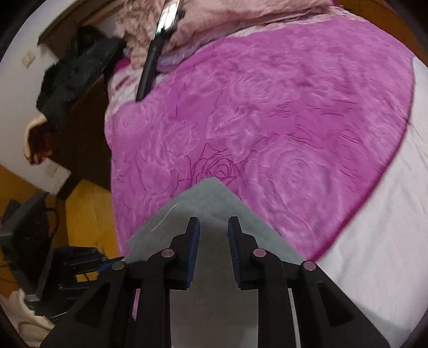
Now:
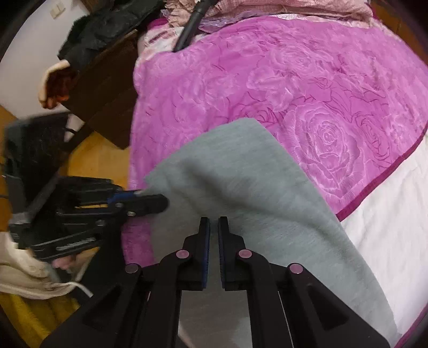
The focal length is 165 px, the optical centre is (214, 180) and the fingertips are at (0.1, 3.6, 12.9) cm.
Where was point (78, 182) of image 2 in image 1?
[70, 254]
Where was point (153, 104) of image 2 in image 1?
[123, 170]
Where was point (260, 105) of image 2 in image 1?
[221, 157]
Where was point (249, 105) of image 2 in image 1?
[211, 158]
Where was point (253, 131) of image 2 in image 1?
[215, 192]
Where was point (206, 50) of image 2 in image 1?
[165, 98]
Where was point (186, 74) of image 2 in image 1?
[147, 133]
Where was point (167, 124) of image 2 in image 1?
[137, 192]
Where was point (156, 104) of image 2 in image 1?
[125, 170]
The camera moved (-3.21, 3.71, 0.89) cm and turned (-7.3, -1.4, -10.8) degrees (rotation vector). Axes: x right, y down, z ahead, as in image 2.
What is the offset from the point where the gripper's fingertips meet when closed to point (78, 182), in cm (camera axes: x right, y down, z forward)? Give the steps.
Same point in image 1: (70, 254)
Lens distortion: too large to triangulate
Depth ≈ 13.9 cm
Right of the camera ≈ -15.2 cm
Down from the camera ≈ 0.3 cm
Offset = (right, down, depth) - fingertips = (-15.2, 0.3, 13.9) - (0.1, 3.6, 12.9) = (-15.3, -3.3, 1.0) cm
Between the fingers? no
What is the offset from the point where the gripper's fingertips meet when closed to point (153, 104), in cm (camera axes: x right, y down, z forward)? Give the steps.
Same point in image 1: (123, 170)
Lens distortion: too large to triangulate
Depth ≈ 18.5 cm
Right of the camera ≈ -7.7 cm
Down from the camera ≈ -9.6 cm
Offset = (right, down, depth) - fingertips = (-7.7, -9.6, 18.5) - (0.1, 3.6, 12.9) = (-7.8, -13.2, 5.6) cm
Between the fingers? no
